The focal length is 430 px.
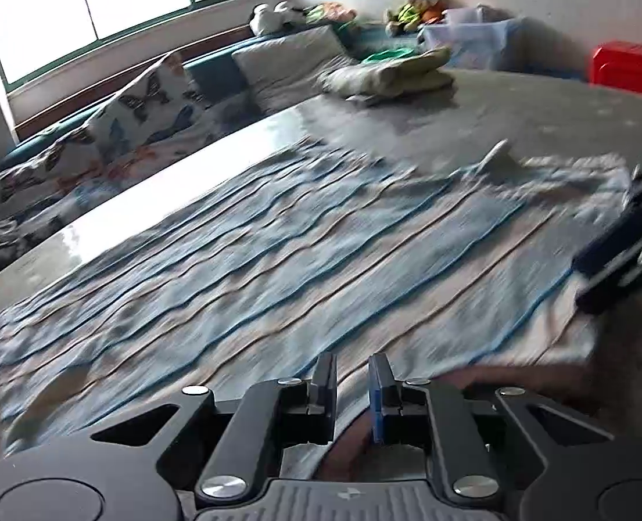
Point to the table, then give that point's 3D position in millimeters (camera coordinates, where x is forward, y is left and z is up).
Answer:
(551, 112), at (447, -277, 181)

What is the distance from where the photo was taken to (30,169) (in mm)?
1519

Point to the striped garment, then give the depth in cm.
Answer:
(255,257), 34.3 cm

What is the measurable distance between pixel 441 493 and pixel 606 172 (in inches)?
13.77

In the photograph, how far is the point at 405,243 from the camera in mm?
295

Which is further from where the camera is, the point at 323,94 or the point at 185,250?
the point at 323,94

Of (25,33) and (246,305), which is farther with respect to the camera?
(25,33)

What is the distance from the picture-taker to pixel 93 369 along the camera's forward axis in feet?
0.904

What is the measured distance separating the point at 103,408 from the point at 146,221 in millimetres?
271

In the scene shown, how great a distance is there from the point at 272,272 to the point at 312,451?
162 millimetres

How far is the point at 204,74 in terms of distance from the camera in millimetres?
1946

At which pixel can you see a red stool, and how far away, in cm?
[632,68], 104.9 cm

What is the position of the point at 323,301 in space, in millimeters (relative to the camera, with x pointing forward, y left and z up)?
(274, -1, -26)

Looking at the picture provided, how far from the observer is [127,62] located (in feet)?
7.511

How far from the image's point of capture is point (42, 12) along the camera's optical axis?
1944mm

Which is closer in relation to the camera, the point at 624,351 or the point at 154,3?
the point at 624,351

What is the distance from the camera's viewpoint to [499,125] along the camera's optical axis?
1.464 ft

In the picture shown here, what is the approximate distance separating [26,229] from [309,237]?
159.5cm

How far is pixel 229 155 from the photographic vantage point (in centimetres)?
57.6

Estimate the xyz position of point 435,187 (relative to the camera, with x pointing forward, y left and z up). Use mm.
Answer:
(341, -93, 60)
